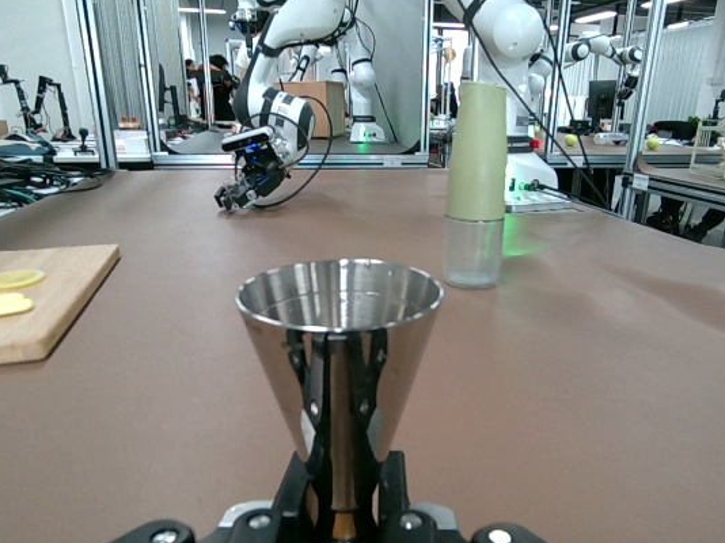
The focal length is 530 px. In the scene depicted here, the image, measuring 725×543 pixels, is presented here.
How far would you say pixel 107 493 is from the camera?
0.295m

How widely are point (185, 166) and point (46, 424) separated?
204.9 centimetres

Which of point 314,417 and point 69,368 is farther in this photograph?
point 69,368

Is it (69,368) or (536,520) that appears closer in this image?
(536,520)

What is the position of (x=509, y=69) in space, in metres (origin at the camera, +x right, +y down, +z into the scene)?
(0.286, -0.391, 1.016)

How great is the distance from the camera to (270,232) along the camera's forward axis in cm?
90.4

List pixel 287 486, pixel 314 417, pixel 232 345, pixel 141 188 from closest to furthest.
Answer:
1. pixel 314 417
2. pixel 287 486
3. pixel 232 345
4. pixel 141 188

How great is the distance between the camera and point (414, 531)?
0.112 m

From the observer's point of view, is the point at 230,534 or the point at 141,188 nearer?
the point at 230,534

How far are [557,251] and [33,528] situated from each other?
2.331 feet

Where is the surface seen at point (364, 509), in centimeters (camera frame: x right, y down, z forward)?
(0.1, 5.7, 12.4)

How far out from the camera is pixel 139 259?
2.436ft

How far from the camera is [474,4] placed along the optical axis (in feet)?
2.983

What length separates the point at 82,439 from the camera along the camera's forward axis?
0.344 m

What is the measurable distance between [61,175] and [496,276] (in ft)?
4.319

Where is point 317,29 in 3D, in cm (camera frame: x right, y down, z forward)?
(-8.9, -47.6, 104.3)

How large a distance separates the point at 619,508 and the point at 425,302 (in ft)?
0.760

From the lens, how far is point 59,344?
0.480 m

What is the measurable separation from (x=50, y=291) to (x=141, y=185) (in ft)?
3.158

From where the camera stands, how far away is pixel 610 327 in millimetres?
512

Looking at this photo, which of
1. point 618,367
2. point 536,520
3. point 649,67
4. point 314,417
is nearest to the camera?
point 314,417

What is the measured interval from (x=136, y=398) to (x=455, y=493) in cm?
24.4

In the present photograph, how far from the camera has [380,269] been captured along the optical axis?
0.138m
